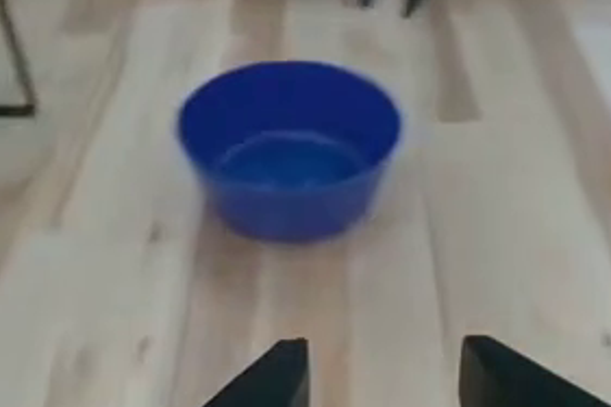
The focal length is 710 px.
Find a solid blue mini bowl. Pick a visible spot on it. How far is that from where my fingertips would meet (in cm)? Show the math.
Where the fingertips would meet: pixel (392, 374), depth ≈ 11.0 cm
Solid blue mini bowl: pixel (290, 125), depth ≈ 43.1 cm
Forward = object depth − fingertip depth = 43.1 − 11.0 = 32.1 cm
Right of the fingertips ≈ -3.3 cm
Down from the fingertips ≈ -9.6 cm
Total distance = √(forward² + right² + down²) = √(32.1² + (-3.3)² + (-9.6)²) = 33.7 cm
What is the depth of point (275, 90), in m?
0.419
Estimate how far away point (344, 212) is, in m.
0.363
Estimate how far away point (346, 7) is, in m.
0.570
